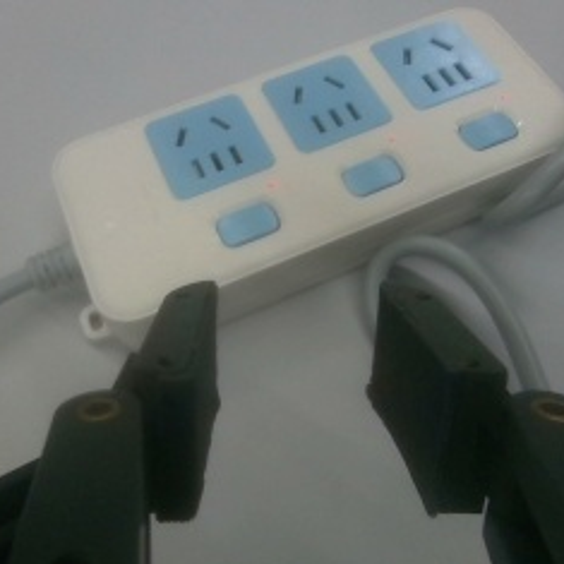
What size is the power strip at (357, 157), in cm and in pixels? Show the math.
Actual size: about 16.3 cm
Opposite edges: (78, 255), (556, 88)
Apparent size = sqrt((556 - 78)^2 + (255 - 88)^2) = 506 px
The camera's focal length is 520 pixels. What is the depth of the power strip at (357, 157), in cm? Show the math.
Distance from the camera = focal length * actual size / apparent size = 520 * 16.3 / 506 = 16.8 cm
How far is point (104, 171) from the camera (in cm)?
16.6
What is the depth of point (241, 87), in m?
0.178
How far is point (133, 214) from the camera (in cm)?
15.8
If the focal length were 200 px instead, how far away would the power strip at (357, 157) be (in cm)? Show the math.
Distance from the camera = focal length * actual size / apparent size = 200 * 16.3 / 506 = 6.4 cm
